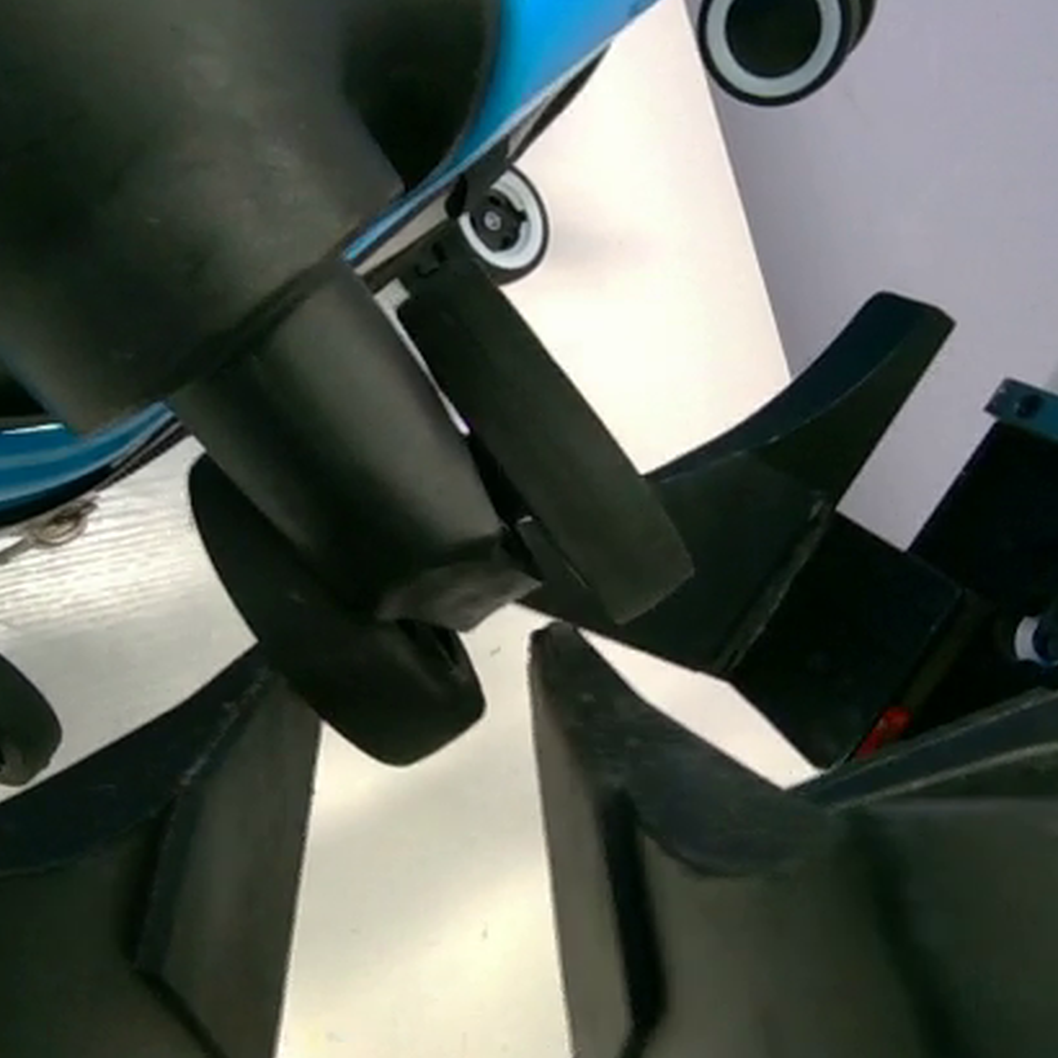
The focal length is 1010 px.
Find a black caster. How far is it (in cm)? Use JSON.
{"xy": [788, 9], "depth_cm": 35.1}
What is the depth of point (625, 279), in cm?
59.7
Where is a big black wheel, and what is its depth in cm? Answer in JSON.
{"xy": [530, 416], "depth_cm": 12.5}
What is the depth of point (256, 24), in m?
0.097
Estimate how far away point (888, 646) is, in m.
0.215
